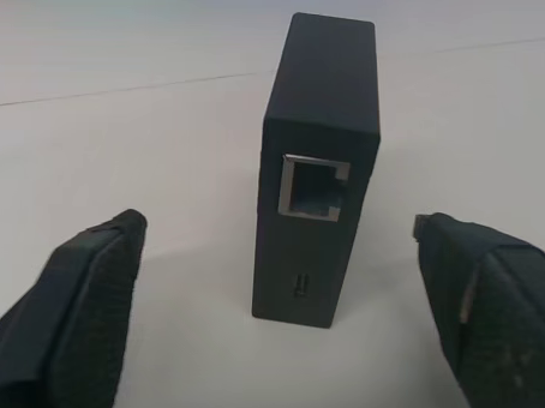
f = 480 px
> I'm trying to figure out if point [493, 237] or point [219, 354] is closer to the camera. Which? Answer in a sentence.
The closer one is point [493, 237].
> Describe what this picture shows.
A black rectangular box with a metal-rimmed square port on its front stands on a pale surface, with two dark gripper fingers on either side.
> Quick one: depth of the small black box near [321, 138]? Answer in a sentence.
The camera is 8.5 centimetres from the small black box near [321, 138].
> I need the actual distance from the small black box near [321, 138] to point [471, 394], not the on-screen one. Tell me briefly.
Approximately 4.8 centimetres.
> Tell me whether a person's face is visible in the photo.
No, there is no person's face in the photo.
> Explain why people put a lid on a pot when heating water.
A lid traps heat and steam, so the water boils sooner.
